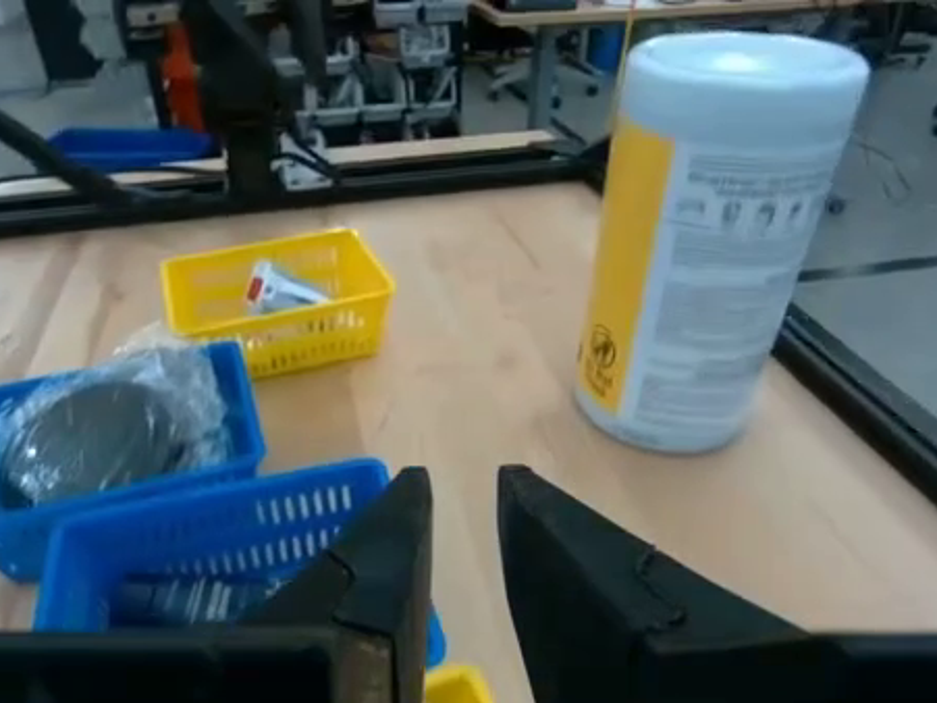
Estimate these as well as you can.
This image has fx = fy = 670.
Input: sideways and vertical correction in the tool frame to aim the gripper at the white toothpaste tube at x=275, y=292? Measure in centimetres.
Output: It's 10.0 cm to the left and 5.8 cm down.
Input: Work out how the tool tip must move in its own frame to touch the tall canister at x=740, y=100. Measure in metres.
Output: In the gripper's frame, the offset from the fingertips to the tall canister at x=740, y=100 is 0.134 m to the right, 0.067 m up and 0.208 m forward.
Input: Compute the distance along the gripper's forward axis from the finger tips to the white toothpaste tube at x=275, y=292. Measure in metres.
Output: About 0.391 m along the axis.
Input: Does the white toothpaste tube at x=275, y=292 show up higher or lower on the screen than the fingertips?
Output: In the image, the white toothpaste tube at x=275, y=292 appears higher than the fingertips.
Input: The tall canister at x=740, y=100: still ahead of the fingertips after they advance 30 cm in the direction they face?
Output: no
